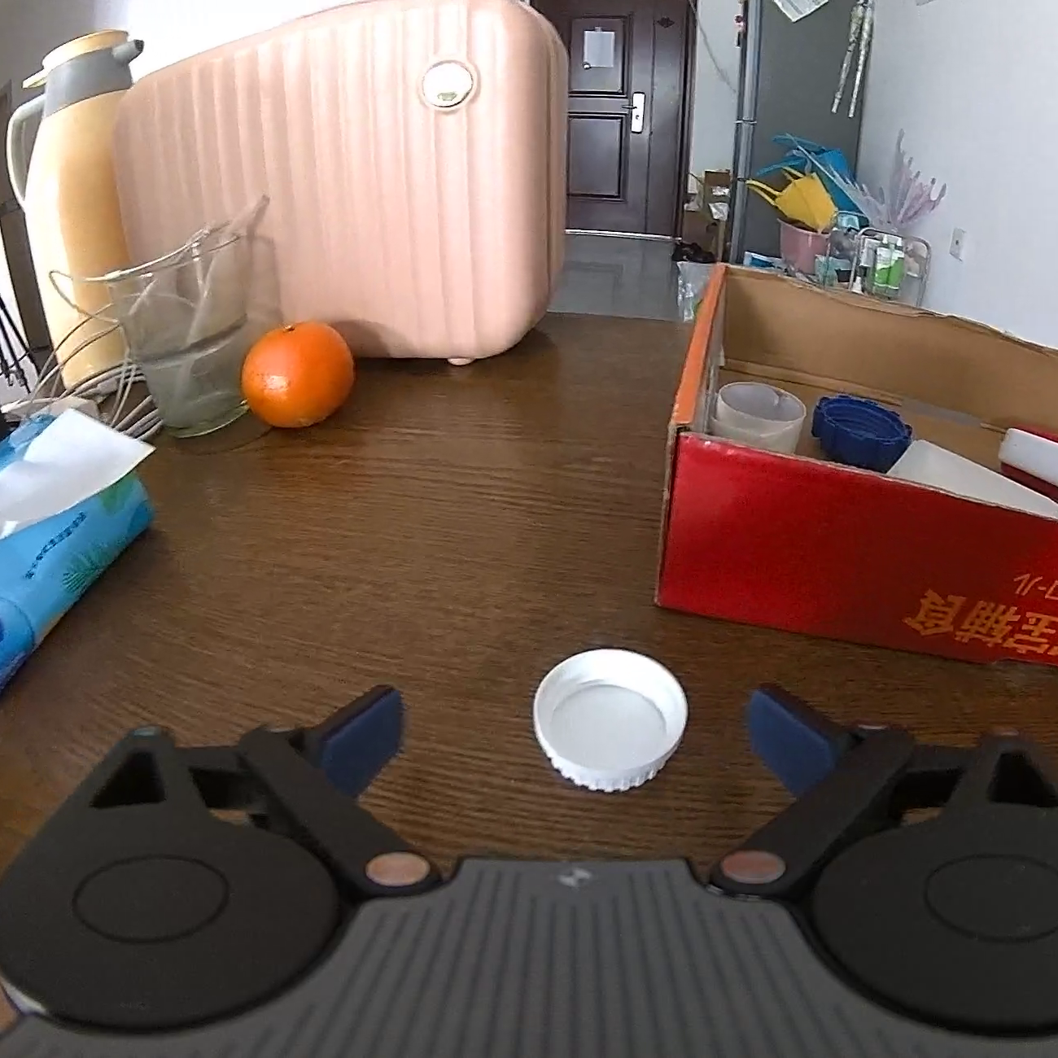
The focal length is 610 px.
Question: To make the blue cap at x=859, y=431 bump the white bottle cap at x=610, y=710 by a sideways shove, should the shove go rightward or leftward, as the camera sees it?
Answer: leftward

Question: After exchanging the two side halves of this picture, would the left half contain the blue cap at x=859, y=431?
Answer: yes

Question: Does the left side of the frame lie nearer to the cardboard box at x=800, y=541 than the right side does?
Answer: no

Question: Suppose the white bottle cap at x=610, y=710 and the blue cap at x=859, y=431 were aligned directly in front of the lens, one behind the other. Which would hide the other, the blue cap at x=859, y=431 or the white bottle cap at x=610, y=710?
Answer: the white bottle cap

